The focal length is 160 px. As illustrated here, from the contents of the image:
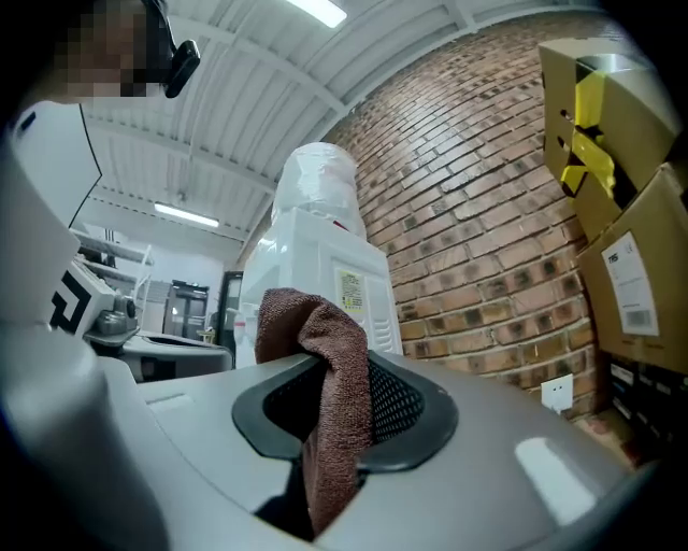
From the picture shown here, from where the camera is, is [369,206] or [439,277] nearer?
[439,277]

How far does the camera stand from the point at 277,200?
43.1 centimetres

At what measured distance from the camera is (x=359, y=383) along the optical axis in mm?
86

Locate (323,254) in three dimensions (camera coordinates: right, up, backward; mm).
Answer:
(-37, 26, -255)

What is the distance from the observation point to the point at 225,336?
758 mm

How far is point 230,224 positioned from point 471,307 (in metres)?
4.028

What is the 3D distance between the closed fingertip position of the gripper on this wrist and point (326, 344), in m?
0.016

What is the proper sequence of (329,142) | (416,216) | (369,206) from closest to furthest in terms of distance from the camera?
(416,216), (369,206), (329,142)

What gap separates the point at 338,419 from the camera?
7.5 cm

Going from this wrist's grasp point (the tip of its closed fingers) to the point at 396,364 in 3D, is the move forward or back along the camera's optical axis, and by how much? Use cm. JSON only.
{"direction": "back", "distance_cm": 2.5}

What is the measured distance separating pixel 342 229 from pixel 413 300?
331mm

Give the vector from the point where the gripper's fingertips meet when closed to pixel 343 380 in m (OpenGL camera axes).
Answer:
(0.005, -0.011, 0.022)

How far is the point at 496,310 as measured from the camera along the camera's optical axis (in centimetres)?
31.8

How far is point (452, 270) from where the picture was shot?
0.423 meters

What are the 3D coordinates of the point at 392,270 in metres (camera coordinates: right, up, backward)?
(0.167, 0.001, -0.567)

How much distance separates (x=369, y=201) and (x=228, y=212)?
10.604 feet

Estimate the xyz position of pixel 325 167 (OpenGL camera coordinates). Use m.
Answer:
(-0.062, 0.307, -0.433)

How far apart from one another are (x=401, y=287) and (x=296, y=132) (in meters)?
2.287

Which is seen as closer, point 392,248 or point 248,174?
point 392,248

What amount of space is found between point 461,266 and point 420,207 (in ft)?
0.848

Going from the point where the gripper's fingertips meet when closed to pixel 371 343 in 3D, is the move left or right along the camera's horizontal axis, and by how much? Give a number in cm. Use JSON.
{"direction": "right", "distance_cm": 5.2}

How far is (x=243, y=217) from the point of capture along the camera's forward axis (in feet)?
9.507

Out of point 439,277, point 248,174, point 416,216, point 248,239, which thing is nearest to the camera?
point 439,277

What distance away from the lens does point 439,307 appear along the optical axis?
0.429 m

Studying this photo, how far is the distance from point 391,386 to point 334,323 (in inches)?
1.97

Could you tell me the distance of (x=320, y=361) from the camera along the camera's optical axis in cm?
9.1

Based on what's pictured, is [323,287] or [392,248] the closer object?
[323,287]
